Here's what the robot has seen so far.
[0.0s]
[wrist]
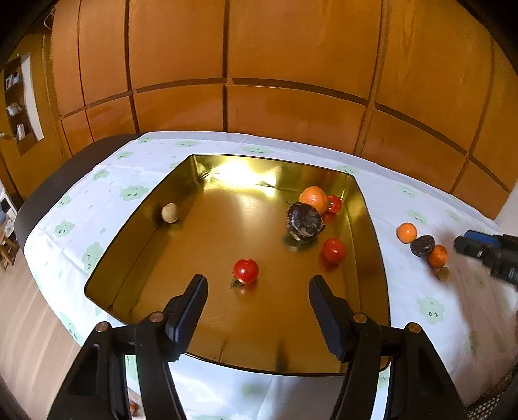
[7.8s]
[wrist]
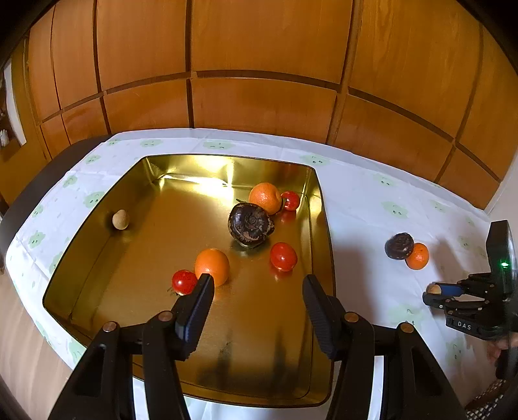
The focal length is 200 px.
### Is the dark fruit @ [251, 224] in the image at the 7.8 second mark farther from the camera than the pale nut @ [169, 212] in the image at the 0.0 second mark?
No.

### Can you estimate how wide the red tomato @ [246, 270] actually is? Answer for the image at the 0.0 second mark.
25 millimetres.

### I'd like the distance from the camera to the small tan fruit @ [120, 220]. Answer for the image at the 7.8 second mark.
222 millimetres.

